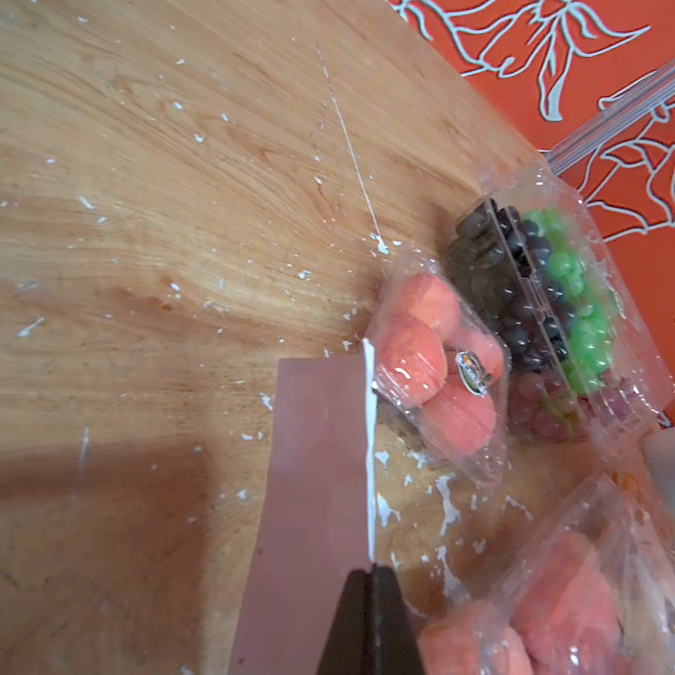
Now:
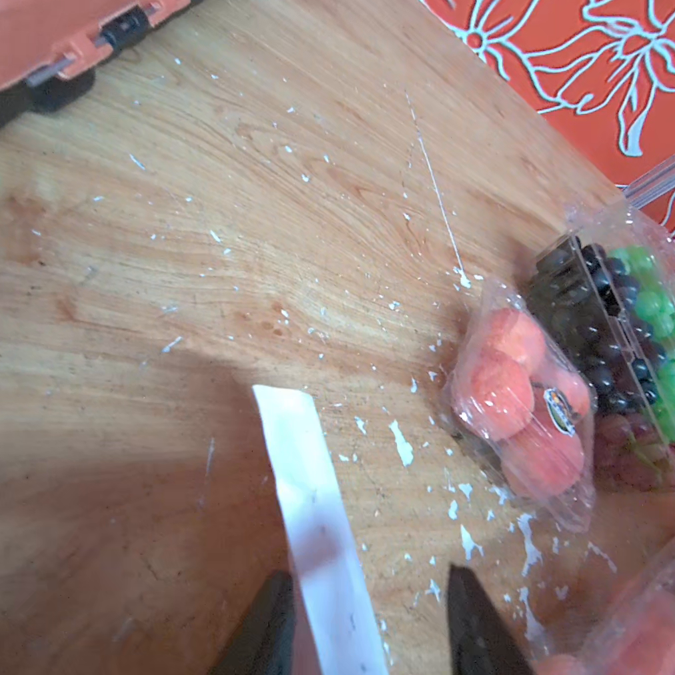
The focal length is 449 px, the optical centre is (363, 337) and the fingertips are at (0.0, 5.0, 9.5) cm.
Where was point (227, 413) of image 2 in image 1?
[105, 400]
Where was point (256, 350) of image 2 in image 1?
[140, 328]
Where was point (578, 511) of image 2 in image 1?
[491, 469]
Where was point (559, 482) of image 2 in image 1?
[472, 442]
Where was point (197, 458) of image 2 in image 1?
[67, 451]
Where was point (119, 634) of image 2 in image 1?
out of view
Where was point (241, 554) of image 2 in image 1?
[125, 550]
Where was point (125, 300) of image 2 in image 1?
out of view
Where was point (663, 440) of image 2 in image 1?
[571, 394]
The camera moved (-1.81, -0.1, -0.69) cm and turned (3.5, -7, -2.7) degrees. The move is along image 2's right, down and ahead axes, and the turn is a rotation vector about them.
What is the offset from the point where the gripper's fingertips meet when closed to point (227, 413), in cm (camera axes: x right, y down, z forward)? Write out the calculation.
In image 1: (105, 400)
Lens distortion: small
With the camera's turn undone = (105, 400) rotated by (-3.5, 7, 2.7) degrees = (168, 413)
Disparity in x = 168 - 227 = -59 px
Pixels from centre = 168 - 363 = -195 px
Depth = (focal length * move right - pixels from centre * move ahead) / disparity = (449 * (-1.81) - (-195) * (-0.69)) / (-59) = (-812.69 - 134.55) / (-59) = -947.24 / (-59) = 16.1 cm
Right of the camera = (x - centre x) * depth / focal length = (227 - 363) * 16.1 / 449 = -4.9 cm
Down from the camera = (y - centre y) * depth / focal length = (413 - 337) * 16.1 / 449 = 2.7 cm
Offset = (right, down, depth) - fingertips = (-4.9, 2.7, 16.1) - (0.0, 5.0, 9.5) = (-4.9, -2.3, 6.6) cm
If I closed now, would that point be between the fingertips? no
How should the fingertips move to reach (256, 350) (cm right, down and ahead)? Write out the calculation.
In image 1: (140, 328)
Lens distortion: small
With the camera's turn undone = (140, 328) rotated by (-3.5, 7, 2.7) degrees = (205, 347)
Disparity in x = 205 - 256 = -51 px
Pixels from centre = 205 - 363 = -158 px
Depth = (focal length * move right - pixels from centre * move ahead) / disparity = (449 * (-1.81) - (-158) * (-0.69)) / (-51) = (-812.69 - 109.02) / (-51) = -921.71 / (-51) = 18.1 cm
Right of the camera = (x - centre x) * depth / focal length = (256 - 363) * 18.1 / 449 = -4.3 cm
Down from the camera = (y - centre y) * depth / focal length = (350 - 337) * 18.1 / 449 = 0.5 cm
Offset = (right, down, depth) - fingertips = (-4.3, 0.5, 18.1) - (0.0, 5.0, 9.5) = (-4.3, -4.5, 8.6) cm
If I closed now, would that point be between the fingertips? no
